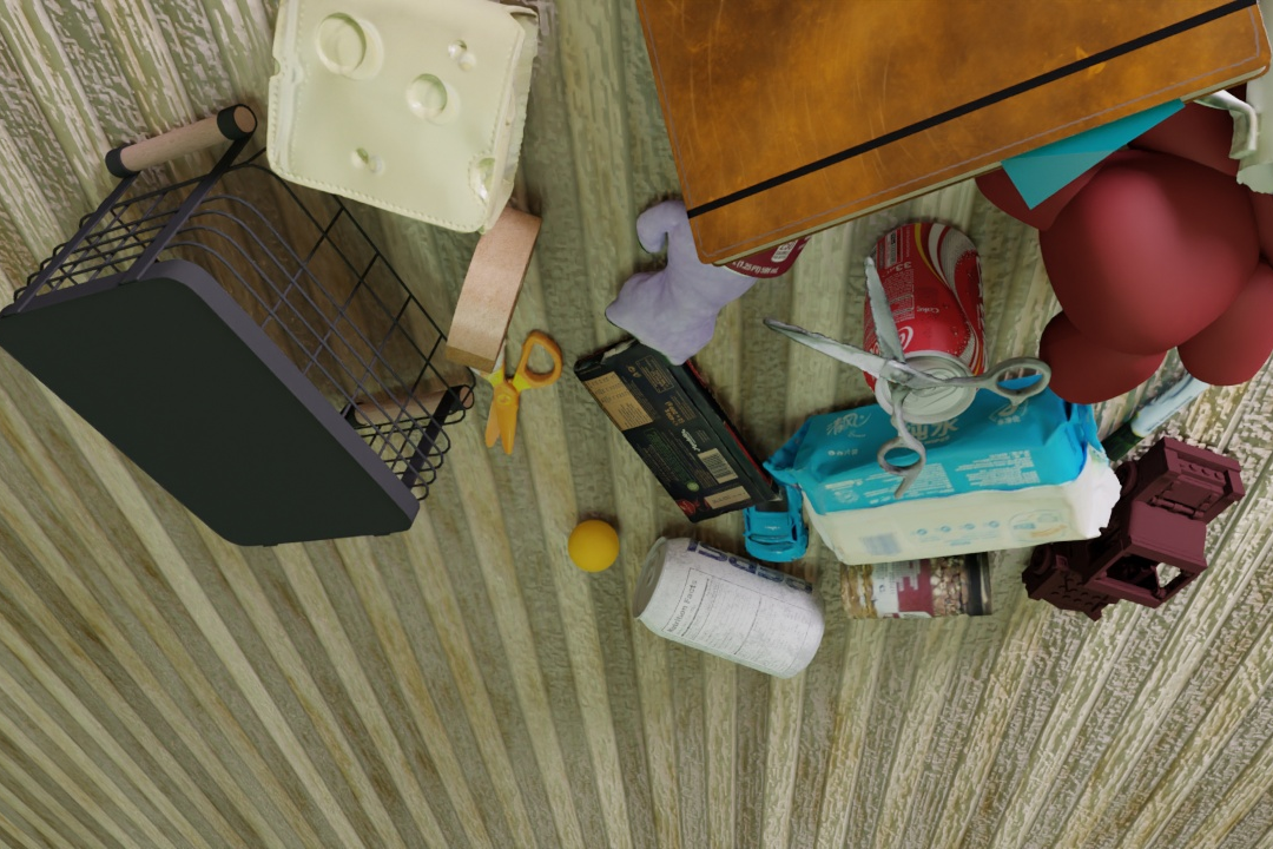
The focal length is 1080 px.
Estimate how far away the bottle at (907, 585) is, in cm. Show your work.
Edge pixels: (841, 588), (991, 584)
Real span across the line of sight: about 11.1 cm
Span in pixels = sqrt((991 - 841)^2 + (588 - 584)^2) = 150 px
Distance from the camera = focal length * real span / span in pixels = 1080 * 11.1 / 150 = 79.9 cm
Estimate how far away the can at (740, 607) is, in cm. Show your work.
Edge pixels: (640, 574), (822, 639)
Real span across the line of sight: about 15.0 cm
Span in pixels = sqrt((822 - 640)^2 + (639 - 574)^2) = 193 px
Distance from the camera = focal length * real span / span in pixels = 1080 * 15.0 / 193 = 83.9 cm
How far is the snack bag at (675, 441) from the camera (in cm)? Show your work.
Edge pixels: (614, 343), (740, 510)
Real span across the line of sight: about 14.0 cm
Span in pixels = sqrt((740 - 614)^2 + (510 - 343)^2) = 209 px
Distance from the camera = focal length * real span / span in pixels = 1080 * 14.0 / 209 = 72.3 cm
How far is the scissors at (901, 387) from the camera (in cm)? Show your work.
Edge pixels: (768, 320), (902, 498)
Real span across the line of sight: about 11.2 cm
Span in pixels = sqrt((902 - 768)^2 + (498 - 320)^2) = 223 px
Distance from the camera = focal length * real span / span in pixels = 1080 * 11.2 / 223 = 54.2 cm
